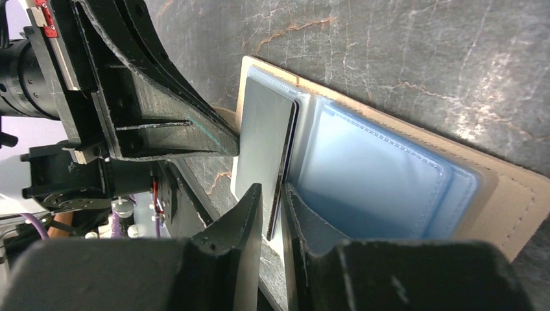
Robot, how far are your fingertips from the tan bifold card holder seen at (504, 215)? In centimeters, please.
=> 9.8cm
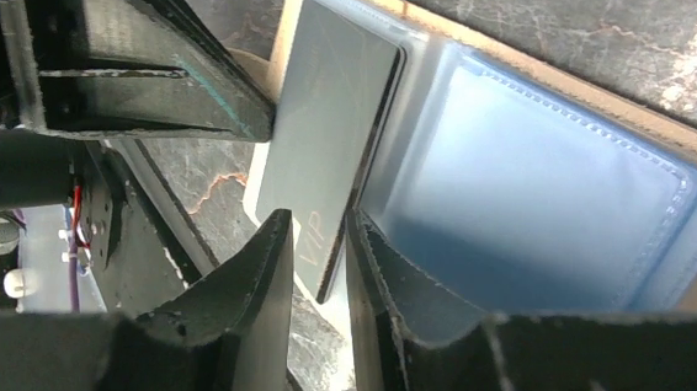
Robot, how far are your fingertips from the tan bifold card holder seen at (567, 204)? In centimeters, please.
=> 6.6cm
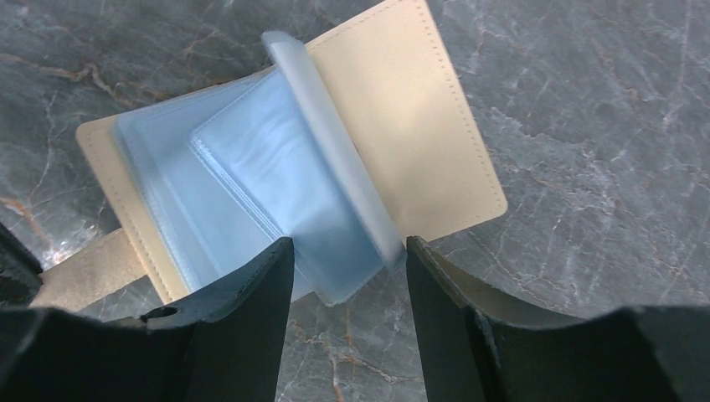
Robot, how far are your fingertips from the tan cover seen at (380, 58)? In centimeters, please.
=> 8.1cm
